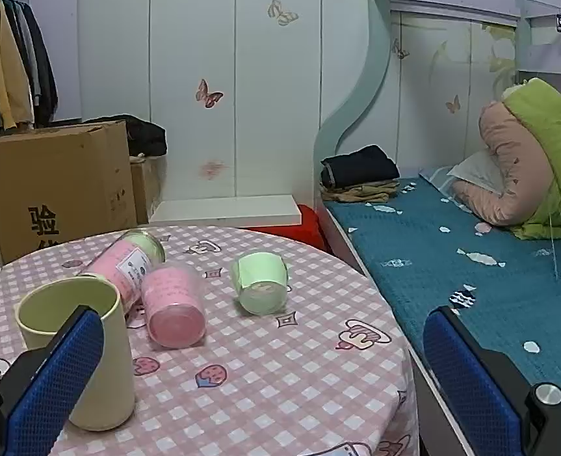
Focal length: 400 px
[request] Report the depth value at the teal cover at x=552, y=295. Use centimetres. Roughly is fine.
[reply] 90 centimetres.
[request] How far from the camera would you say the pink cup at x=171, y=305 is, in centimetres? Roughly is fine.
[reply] 35 centimetres.
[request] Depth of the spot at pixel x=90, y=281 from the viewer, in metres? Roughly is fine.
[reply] 0.28 metres.
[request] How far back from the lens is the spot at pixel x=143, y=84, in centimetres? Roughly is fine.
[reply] 168 centimetres.
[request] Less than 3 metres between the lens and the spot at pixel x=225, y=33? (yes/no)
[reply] Yes.
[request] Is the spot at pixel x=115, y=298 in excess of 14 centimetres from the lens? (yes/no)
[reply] Yes.
